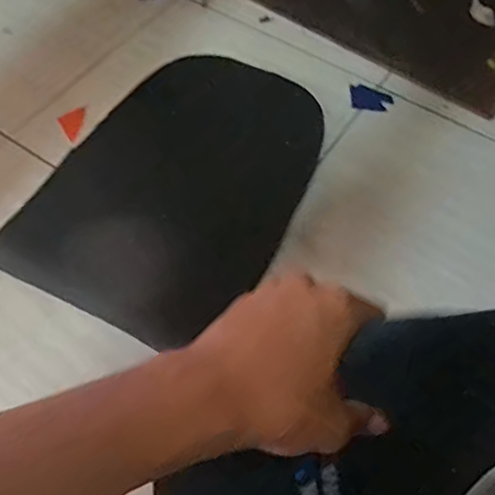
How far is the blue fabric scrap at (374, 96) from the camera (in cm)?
90.5
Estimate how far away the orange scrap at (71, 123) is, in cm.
85.3
